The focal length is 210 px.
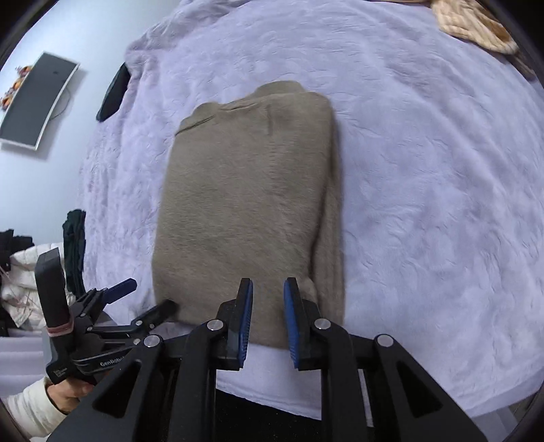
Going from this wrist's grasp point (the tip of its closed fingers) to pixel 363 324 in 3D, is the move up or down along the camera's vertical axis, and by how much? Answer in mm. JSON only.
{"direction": "down", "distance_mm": 39}

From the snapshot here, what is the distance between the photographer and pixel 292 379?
0.542 ft

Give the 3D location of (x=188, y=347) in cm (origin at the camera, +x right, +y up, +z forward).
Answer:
(-2.8, -4.2, 6.4)

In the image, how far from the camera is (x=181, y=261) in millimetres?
187

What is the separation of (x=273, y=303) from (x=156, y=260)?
13.2cm

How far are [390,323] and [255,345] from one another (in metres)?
0.13

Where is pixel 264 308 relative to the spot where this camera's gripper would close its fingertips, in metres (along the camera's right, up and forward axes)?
(-0.003, -0.023, 0.027)

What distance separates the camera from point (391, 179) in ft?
0.52

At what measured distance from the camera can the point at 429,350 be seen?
0.11 meters

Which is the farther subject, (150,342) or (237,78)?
(237,78)

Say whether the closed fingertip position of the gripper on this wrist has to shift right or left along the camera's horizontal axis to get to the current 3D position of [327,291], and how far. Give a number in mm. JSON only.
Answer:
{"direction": "right", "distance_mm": 46}

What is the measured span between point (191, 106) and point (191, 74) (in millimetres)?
110

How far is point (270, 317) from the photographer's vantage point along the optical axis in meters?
0.15

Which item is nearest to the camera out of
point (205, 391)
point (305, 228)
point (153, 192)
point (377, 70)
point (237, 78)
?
point (205, 391)

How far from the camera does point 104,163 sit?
0.44 metres

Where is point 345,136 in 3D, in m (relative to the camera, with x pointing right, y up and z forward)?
(0.078, 0.095, 0.184)

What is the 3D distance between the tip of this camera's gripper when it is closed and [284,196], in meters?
0.07

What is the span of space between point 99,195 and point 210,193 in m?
0.49

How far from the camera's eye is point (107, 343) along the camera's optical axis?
0.12 m

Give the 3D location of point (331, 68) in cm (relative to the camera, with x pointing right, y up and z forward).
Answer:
(8.4, 21.3, 20.3)

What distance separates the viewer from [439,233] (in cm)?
13.3

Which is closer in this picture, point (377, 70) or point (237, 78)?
point (377, 70)

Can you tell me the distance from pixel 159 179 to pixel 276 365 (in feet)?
1.04

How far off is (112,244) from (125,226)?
0.07 m

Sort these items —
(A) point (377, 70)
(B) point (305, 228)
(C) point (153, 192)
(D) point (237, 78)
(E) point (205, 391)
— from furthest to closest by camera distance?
(C) point (153, 192)
(D) point (237, 78)
(A) point (377, 70)
(B) point (305, 228)
(E) point (205, 391)

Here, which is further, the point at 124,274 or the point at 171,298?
the point at 124,274

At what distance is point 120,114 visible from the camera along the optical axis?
430mm
